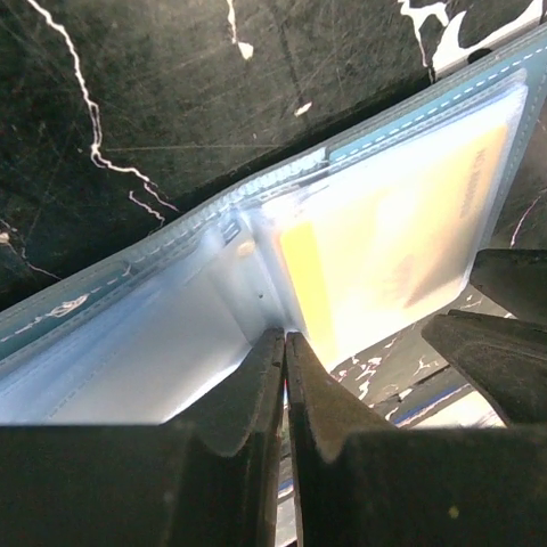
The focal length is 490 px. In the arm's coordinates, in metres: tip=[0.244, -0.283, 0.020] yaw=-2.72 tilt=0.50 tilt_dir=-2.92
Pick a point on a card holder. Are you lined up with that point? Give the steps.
Card holder: pixel (327, 251)
Where the gripper would land: (276, 327)
Error right in the picture: about 0.011 m
Error up in the picture: about 0.039 m
Picture right, in the arm's axes = (cos(yaw), sin(yaw)) = (cos(-2.72), sin(-2.72)) = (-0.912, -0.409)
Picture up, in the arm's axes = (-sin(yaw), cos(yaw)) = (0.409, -0.912)
Move = error right * picture right + error up * picture up = 0.011 * (-0.912, -0.409) + 0.039 * (0.409, -0.912) = (0.006, -0.040) m
Goal = tip + move = (0.244, -0.283) + (0.006, -0.040) = (0.250, -0.323) m
Length of the move = sqrt(0.006^2 + (-0.040)^2) = 0.040 m
Lined up (within 0.02 m)? 0.040 >= 0.02, so no
